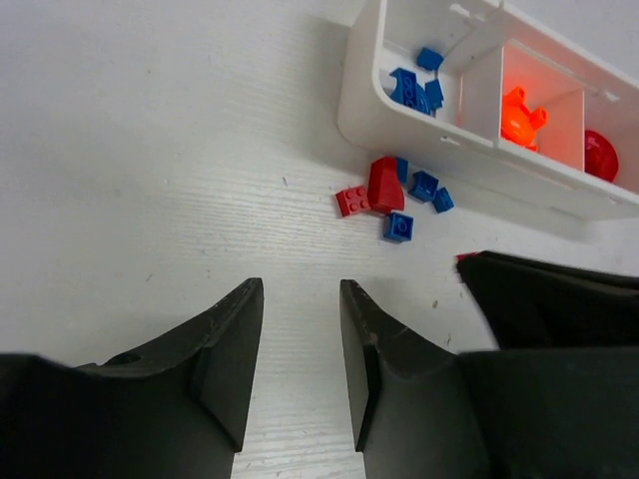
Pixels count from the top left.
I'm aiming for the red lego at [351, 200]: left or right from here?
To bring the tool in line with the red lego at [351, 200], nudge it right.
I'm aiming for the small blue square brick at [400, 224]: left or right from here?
To bring the tool in line with the small blue square brick at [400, 224], nudge it right.
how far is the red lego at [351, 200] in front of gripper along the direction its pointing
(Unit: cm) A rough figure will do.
Along the tool axis, the red lego at [351, 200] sits beyond the tool tip by 9cm.
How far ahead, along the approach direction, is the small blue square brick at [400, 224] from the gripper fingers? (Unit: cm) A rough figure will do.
Projected onto the approach axis, the distance from the fingertips to the small blue square brick at [400, 224] comes to 9cm.
